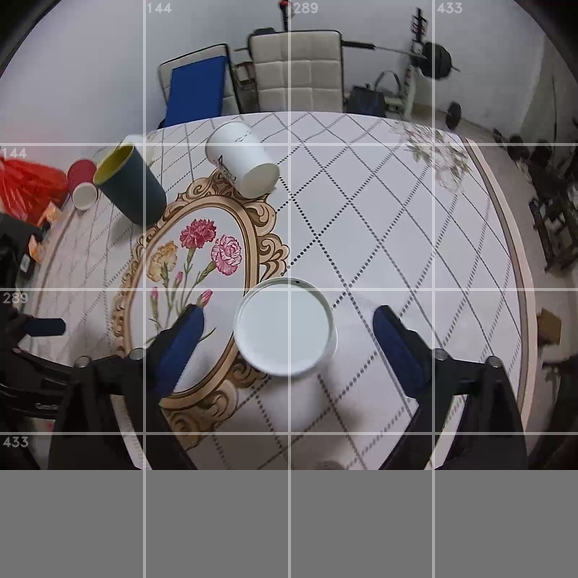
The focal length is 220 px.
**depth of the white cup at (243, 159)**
17.8cm

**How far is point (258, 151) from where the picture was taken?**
18.3cm

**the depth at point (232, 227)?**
19.0cm

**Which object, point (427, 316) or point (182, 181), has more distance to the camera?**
point (182, 181)

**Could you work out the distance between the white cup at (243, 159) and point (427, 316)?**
19.3cm

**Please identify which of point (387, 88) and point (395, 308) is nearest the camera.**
point (395, 308)

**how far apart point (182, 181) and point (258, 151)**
11.2cm

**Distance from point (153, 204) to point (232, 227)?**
9.8cm

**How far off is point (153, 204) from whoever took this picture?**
20.0cm

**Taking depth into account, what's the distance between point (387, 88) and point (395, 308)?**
203.8cm

